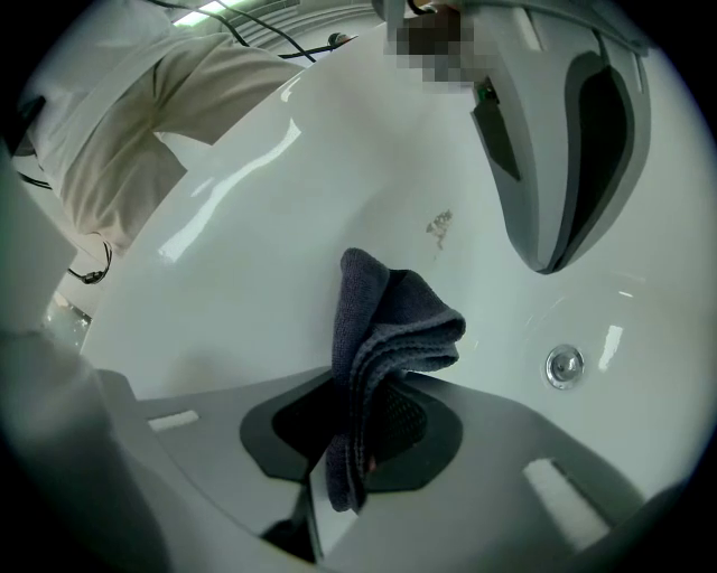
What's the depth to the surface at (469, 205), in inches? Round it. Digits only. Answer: 6
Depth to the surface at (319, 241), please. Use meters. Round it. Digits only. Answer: 0.13
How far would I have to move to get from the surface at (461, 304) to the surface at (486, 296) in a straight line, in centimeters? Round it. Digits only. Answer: 4
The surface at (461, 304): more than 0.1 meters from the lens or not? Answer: yes
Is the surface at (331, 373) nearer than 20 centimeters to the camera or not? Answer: yes
